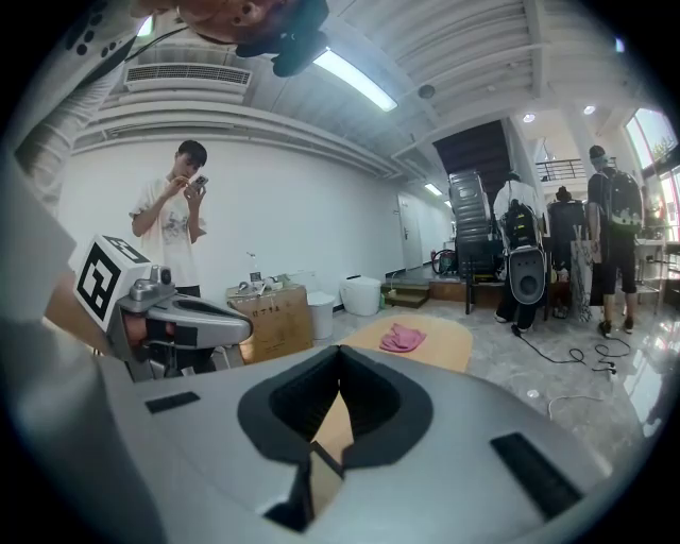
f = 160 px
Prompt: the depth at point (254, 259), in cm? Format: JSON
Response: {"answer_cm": 118.6}

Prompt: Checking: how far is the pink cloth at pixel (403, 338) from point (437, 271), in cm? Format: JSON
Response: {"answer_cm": 302.3}

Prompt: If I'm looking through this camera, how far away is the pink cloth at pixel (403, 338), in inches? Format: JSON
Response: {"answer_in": 23.5}

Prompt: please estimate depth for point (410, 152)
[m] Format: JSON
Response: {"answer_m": 2.473}

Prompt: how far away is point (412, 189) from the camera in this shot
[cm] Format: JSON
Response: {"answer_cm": 419.4}

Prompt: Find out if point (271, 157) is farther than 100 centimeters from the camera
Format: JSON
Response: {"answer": true}

